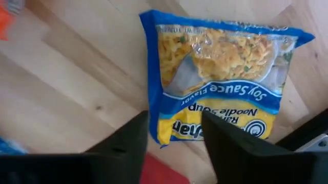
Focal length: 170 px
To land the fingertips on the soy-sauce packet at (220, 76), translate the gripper 33 mm to the right, 21 mm up and 30 mm forward.
